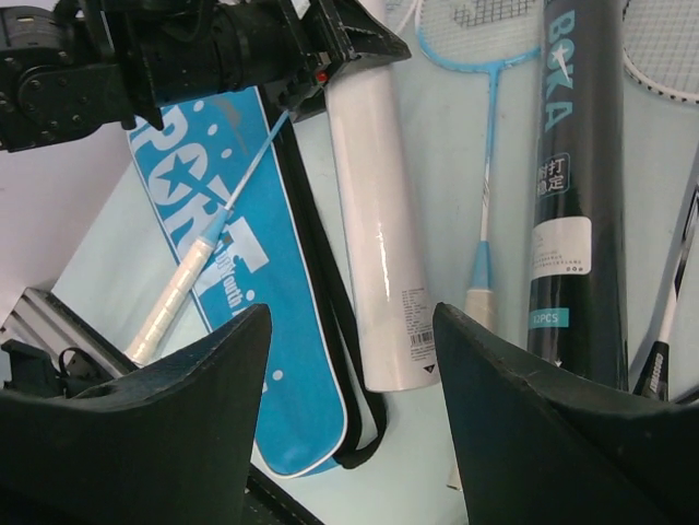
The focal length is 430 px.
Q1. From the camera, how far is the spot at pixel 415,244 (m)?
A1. Approximately 0.30 m.

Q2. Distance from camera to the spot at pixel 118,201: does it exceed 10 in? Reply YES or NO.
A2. YES

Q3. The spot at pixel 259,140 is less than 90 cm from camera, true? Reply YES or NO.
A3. YES

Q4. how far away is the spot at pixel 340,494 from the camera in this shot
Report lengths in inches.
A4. Its depth is about 15 in.

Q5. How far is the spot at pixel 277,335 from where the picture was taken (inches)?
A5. About 17 in.

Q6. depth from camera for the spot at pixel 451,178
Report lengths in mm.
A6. Depth: 438 mm.

